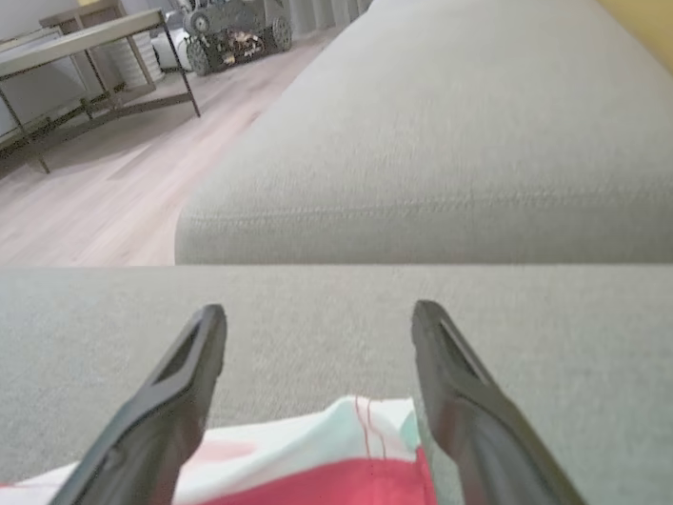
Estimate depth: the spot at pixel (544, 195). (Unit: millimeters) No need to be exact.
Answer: 390 millimeters
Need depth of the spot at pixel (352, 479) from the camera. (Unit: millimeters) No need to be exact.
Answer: 148 millimeters
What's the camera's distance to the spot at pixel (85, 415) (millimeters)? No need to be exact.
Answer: 218 millimeters
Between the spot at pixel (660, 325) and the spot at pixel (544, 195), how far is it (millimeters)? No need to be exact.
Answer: 208 millimeters
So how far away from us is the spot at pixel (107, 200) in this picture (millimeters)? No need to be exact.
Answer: 1560 millimeters
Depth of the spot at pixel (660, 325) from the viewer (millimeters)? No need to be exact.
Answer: 200 millimeters
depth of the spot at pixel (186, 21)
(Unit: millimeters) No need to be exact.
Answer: 3045 millimeters
